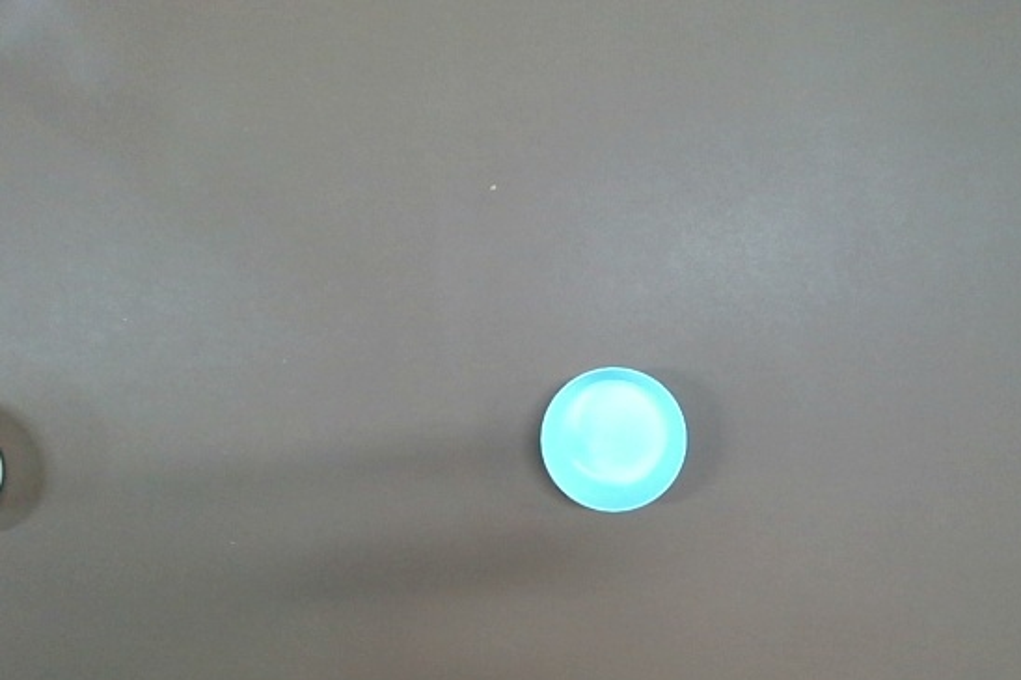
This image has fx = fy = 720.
1. Would the blue bowl go between two walls 30 cm apart?
Yes.
